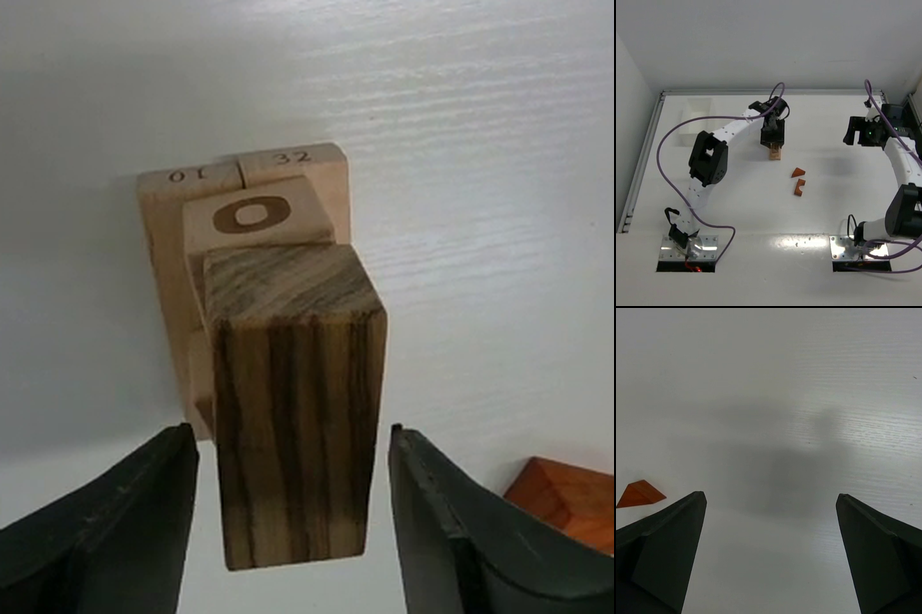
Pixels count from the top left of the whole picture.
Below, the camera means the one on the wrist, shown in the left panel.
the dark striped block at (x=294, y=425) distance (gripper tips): 2.8cm.
